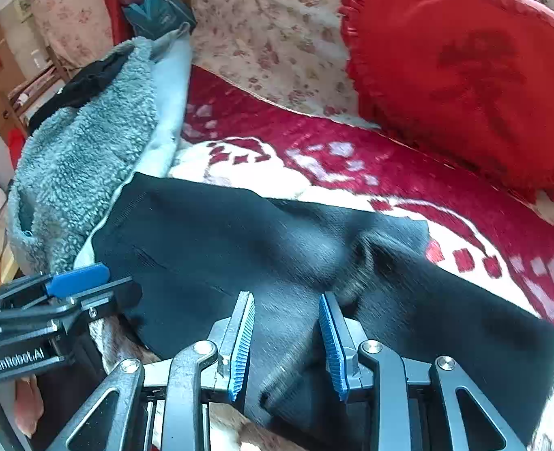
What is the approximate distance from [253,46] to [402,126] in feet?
1.247

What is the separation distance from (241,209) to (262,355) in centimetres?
10.5

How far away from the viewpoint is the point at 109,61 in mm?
301

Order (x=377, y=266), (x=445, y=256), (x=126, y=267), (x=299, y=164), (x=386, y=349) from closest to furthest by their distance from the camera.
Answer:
(x=386, y=349), (x=377, y=266), (x=445, y=256), (x=126, y=267), (x=299, y=164)

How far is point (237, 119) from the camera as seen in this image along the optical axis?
37.4cm

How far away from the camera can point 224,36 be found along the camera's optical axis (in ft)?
1.649

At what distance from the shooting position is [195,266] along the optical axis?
0.173 meters

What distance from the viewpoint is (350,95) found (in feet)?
1.244

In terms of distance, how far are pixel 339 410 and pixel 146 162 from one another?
0.348 meters

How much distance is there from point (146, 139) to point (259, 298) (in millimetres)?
294

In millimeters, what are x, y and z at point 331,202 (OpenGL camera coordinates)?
(47, 20, -213)

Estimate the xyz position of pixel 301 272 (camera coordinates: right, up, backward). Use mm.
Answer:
(15, -29, -153)

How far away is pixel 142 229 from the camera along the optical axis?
202 millimetres

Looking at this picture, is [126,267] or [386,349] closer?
[386,349]

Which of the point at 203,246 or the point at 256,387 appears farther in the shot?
the point at 203,246

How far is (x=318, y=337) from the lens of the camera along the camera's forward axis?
4.85 inches

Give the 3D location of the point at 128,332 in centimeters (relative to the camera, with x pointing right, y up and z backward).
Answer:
(-11.2, -7.9, -15.0)

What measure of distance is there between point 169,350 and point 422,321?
142 millimetres

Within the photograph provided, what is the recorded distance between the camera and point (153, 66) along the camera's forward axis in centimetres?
36.8

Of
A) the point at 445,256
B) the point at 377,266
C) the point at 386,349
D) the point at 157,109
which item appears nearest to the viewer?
the point at 386,349

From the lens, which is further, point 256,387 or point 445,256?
point 445,256

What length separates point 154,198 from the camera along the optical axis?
220 mm

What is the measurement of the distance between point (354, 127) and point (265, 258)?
23.3cm
